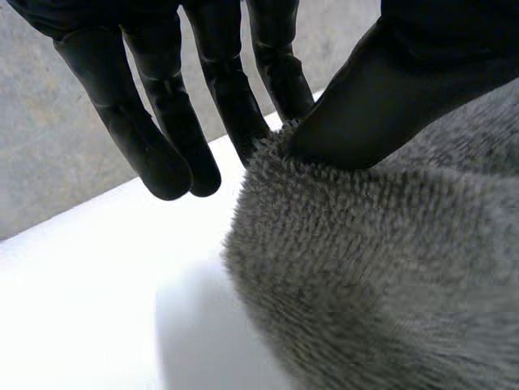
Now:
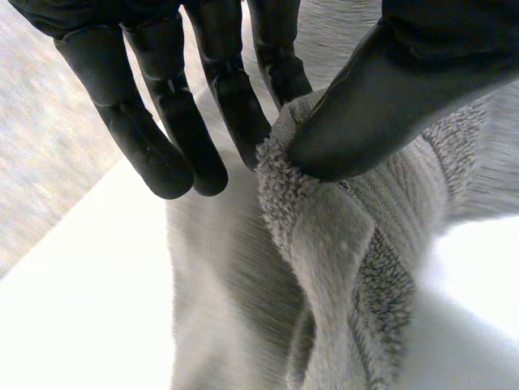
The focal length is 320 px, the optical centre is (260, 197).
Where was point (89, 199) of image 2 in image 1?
[124, 185]
